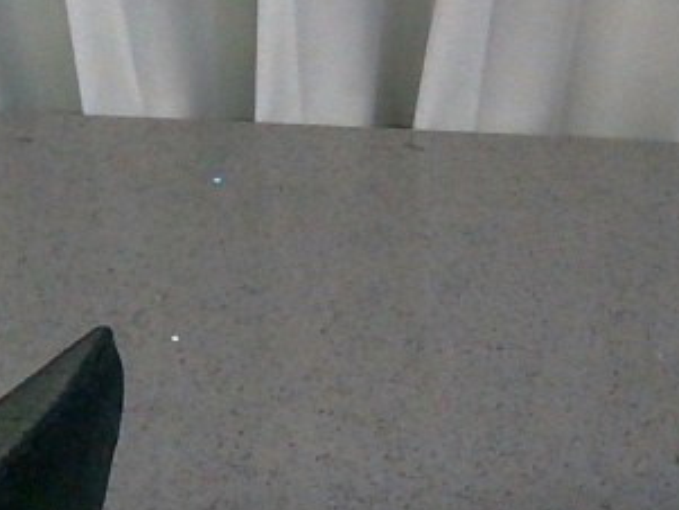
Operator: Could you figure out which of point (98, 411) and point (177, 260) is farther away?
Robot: point (177, 260)
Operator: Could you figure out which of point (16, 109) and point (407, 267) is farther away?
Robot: point (16, 109)
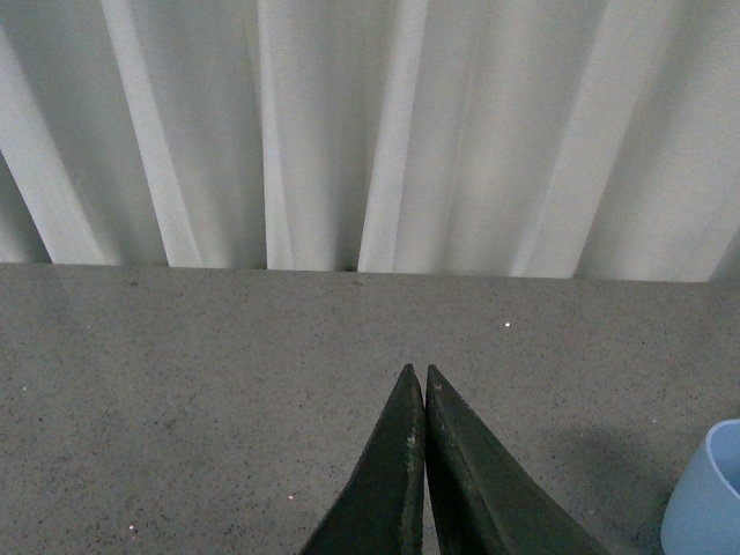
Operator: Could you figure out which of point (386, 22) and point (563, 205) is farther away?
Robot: point (563, 205)
